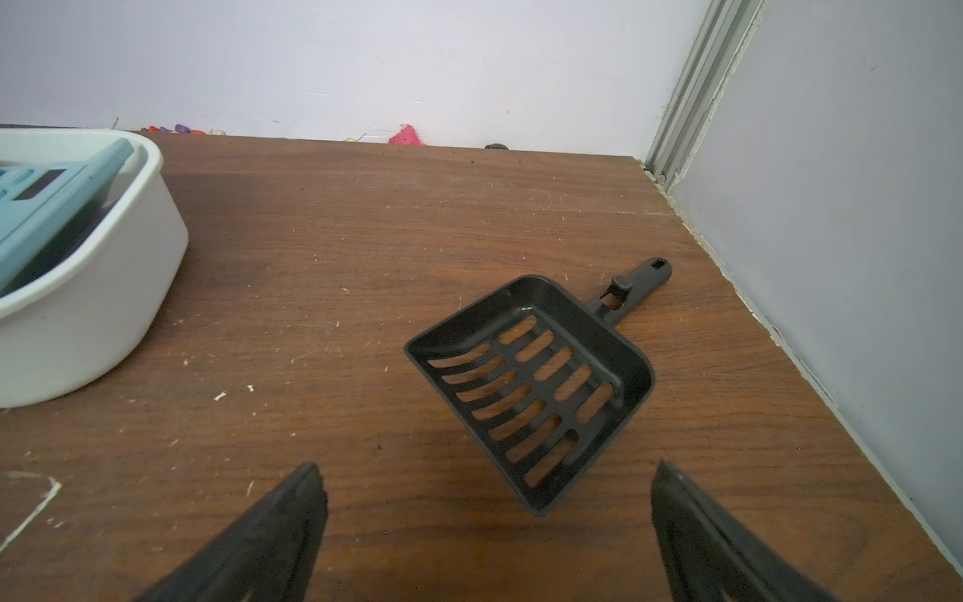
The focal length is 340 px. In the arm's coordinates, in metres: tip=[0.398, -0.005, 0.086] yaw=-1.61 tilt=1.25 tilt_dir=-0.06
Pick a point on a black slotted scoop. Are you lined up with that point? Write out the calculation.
Black slotted scoop: pixel (529, 362)
Spot straight below the gripper: (470, 548)
Error right in the picture ≈ 0.033 m
Error up in the picture ≈ 0.090 m
Picture right, in the arm's axes = (cos(yaw), sin(yaw)) = (cos(-1.61), sin(-1.61)) = (-0.039, -0.999)
Picture up, in the arm's axes = (-sin(yaw), cos(yaw)) = (0.999, -0.039)
Move = error right * picture right + error up * picture up = 0.033 * (-0.039, -0.999) + 0.090 * (0.999, -0.039) = (0.089, -0.036) m
New position = tip + move = (0.398, -0.005) + (0.089, -0.036) = (0.487, -0.041) m
Distance to move = sqrt(0.089^2 + (-0.036)^2) = 0.096 m
Lined up (within 0.02 m)? 0.096 >= 0.02, so no
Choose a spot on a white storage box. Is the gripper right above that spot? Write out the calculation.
White storage box: pixel (122, 260)
Spot straight below the gripper: (470, 548)
Error right in the picture ≈ -0.185 m
Error up in the picture ≈ 0.099 m
Picture right, in the arm's axes = (cos(yaw), sin(yaw)) = (cos(-1.61), sin(-1.61)) = (-0.039, -0.999)
Picture up, in the arm's axes = (-sin(yaw), cos(yaw)) = (0.999, -0.039)
Move = error right * picture right + error up * picture up = -0.185 * (-0.039, -0.999) + 0.099 * (0.999, -0.039) = (0.106, 0.181) m
New position = tip + move = (0.398, -0.005) + (0.106, 0.181) = (0.504, 0.176) m
Distance to move = sqrt(0.106^2 + 0.181^2) = 0.210 m
Lined up (within 0.02 m)? 0.210 >= 0.02, so no
